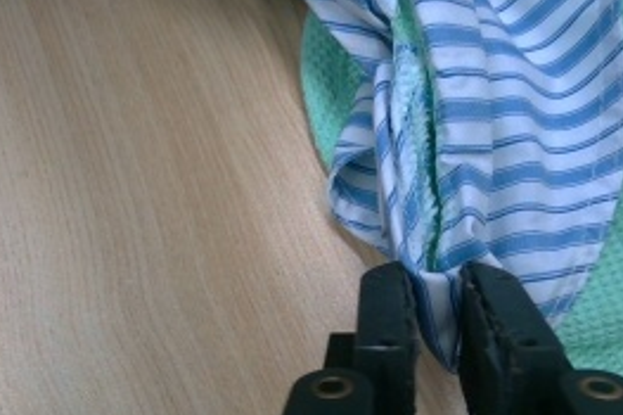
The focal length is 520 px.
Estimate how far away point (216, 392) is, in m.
0.123
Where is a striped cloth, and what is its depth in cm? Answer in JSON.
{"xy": [479, 160], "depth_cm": 10.0}
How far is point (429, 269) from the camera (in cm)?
10.1
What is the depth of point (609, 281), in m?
0.118
